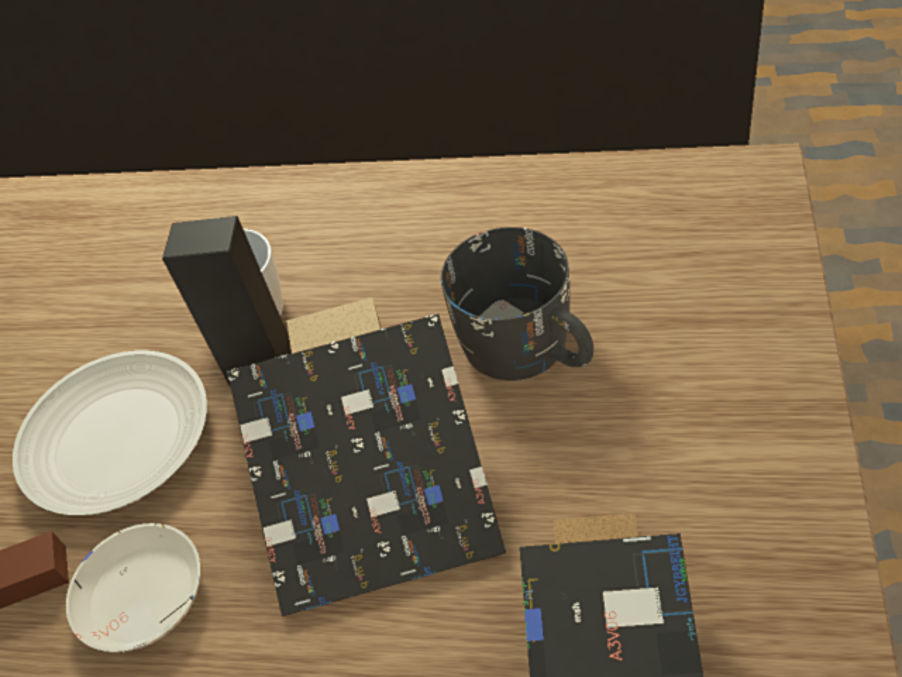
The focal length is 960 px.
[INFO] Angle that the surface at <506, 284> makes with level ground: 83°
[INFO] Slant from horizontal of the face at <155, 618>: 0°
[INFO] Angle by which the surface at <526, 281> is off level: 83°
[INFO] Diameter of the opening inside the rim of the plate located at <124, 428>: 13 centimeters
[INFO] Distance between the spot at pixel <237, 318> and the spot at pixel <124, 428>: 13 centimeters
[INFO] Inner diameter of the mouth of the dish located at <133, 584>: 8 centimeters
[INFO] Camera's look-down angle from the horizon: 49°
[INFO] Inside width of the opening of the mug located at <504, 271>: 8 centimeters
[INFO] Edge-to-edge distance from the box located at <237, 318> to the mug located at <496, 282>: 12 centimeters
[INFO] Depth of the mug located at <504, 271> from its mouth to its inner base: 7 centimeters
